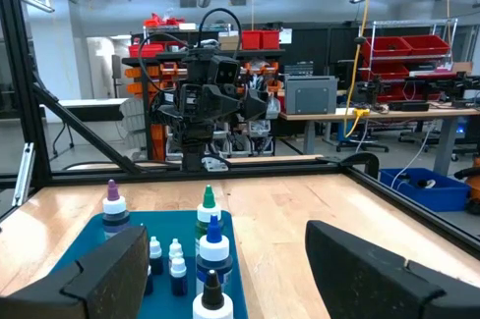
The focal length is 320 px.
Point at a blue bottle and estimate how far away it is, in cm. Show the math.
Location: (212, 258)
Endpoints: (198, 255), (230, 255)
Size in pixels = 230 - 198 = 32 px
True size ≈ 2.9 cm
Distance = focal length × true size / size in pixels = 320 × 2.9 / 32 = 29.0 cm
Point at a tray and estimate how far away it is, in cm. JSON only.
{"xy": [164, 309], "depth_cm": 35.2}
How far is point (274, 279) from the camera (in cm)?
39.8
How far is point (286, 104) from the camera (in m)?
2.20
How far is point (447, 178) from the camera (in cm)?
247.5
